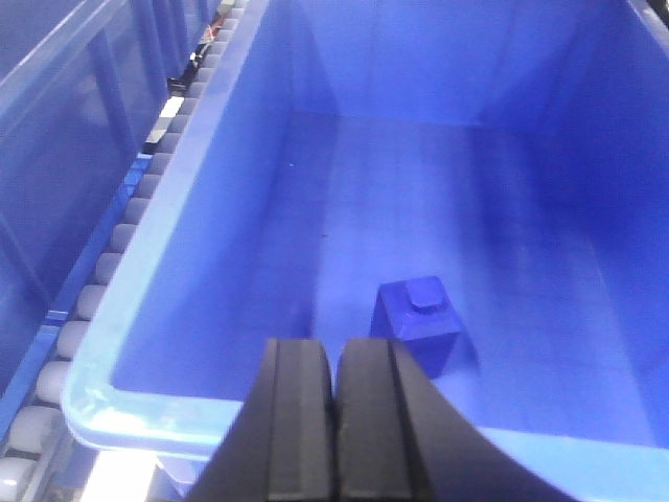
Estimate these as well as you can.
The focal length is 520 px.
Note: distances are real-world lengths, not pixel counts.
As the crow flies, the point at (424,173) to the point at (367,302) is 17 cm.
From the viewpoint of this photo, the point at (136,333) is 21 cm away.
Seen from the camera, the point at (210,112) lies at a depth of 31 cm.
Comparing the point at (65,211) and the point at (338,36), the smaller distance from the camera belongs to the point at (65,211).
